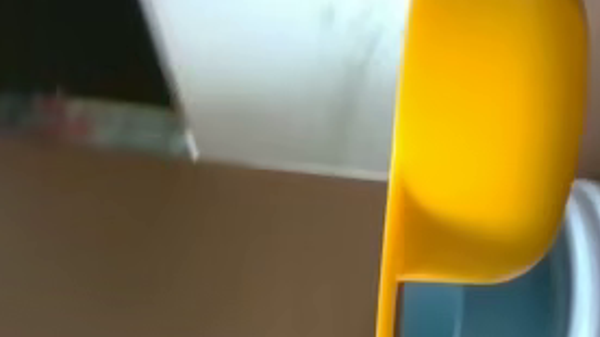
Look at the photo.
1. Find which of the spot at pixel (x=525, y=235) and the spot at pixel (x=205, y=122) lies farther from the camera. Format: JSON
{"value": "spot at pixel (x=205, y=122)"}
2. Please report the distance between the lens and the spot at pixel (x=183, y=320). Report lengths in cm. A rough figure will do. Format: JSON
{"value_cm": 120}
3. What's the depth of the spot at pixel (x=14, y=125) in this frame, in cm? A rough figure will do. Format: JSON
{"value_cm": 129}
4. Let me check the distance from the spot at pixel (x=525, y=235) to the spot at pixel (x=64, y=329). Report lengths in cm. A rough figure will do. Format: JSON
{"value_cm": 117}
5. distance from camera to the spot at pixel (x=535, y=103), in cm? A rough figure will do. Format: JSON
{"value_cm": 12}
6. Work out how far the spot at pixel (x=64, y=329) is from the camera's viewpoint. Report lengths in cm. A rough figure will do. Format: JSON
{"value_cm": 119}
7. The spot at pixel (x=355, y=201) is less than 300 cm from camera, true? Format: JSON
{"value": true}
